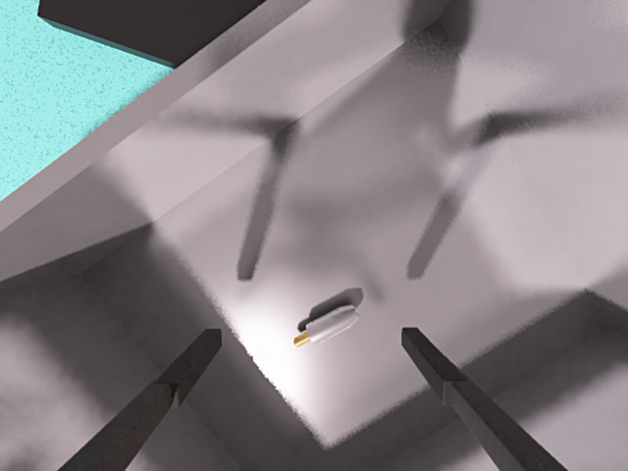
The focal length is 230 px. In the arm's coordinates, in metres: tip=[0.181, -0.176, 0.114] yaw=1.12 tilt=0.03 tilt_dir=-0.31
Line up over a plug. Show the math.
Plug: at (328, 325)
Where the gripper would land: (311, 314)
Error right in the picture ≈ 0.009 m
Error up in the picture ≈ -0.001 m
Picture right, in the arm's axes = (cos(yaw), sin(yaw)) = (cos(1.12), sin(1.12)) = (0.436, 0.900)
Picture up, in the arm's axes = (-sin(yaw), cos(yaw)) = (-0.900, 0.436)
Move = error right × picture right + error up × picture up = 0.009 × (0.436, 0.900) + (-0.001) × (-0.900, 0.436) = (0.005, 0.008) m
Target = tip + move = (0.181, -0.176) + (0.005, 0.008) = (0.186, -0.168) m
Length of the move = √(0.005² + 0.008²) = 0.009 m
Lined up to begin with (within 0.02 m)? 0.009 < 0.02, so yes
